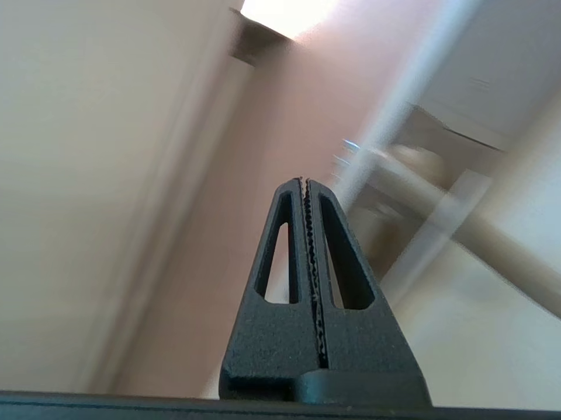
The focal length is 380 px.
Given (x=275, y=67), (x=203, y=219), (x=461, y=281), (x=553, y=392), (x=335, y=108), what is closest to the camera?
(x=553, y=392)

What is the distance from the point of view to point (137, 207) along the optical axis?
0.592 m

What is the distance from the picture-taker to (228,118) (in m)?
0.624

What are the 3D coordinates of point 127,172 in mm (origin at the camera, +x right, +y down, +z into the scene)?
(-228, -56, 550)

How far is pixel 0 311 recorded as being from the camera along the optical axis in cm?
56.8

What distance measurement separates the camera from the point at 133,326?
0.831m

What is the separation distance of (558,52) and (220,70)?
46.1cm

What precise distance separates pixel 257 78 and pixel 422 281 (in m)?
0.425

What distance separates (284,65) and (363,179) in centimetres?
30.9

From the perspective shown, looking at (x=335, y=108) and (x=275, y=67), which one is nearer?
(x=335, y=108)

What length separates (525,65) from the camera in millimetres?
194

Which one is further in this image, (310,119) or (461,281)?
(310,119)

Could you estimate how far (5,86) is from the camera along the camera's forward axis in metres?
0.414

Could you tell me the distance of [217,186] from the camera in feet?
2.073

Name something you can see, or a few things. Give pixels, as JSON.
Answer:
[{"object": "blurred lever", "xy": [510, 263]}]

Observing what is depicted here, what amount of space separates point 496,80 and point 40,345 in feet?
2.509

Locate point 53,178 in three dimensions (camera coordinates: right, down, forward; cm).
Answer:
(-30.9, -4.3, 49.8)

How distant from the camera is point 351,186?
284 millimetres
